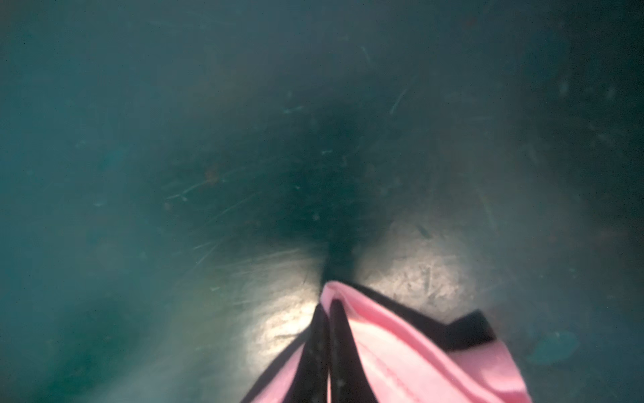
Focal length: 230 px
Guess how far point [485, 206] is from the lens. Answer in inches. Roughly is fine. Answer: 3
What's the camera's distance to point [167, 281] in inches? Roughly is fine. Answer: 4
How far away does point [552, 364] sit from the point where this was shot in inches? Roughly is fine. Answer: 4
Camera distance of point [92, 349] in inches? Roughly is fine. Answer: 4
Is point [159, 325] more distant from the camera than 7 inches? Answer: no
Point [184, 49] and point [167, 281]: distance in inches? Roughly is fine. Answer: 4
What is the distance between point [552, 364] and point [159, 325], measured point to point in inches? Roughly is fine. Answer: 7
